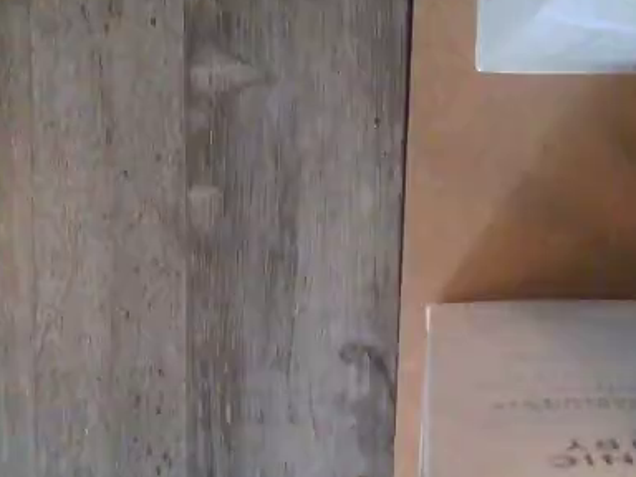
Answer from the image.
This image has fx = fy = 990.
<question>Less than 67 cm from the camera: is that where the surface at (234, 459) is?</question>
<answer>Yes</answer>
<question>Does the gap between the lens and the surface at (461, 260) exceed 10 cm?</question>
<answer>Yes</answer>
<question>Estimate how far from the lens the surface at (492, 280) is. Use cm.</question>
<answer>29.8</answer>
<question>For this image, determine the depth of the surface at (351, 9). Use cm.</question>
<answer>36.2</answer>
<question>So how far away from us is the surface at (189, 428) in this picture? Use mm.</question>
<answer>382</answer>
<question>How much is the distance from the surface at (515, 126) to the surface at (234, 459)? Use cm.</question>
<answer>17.3</answer>
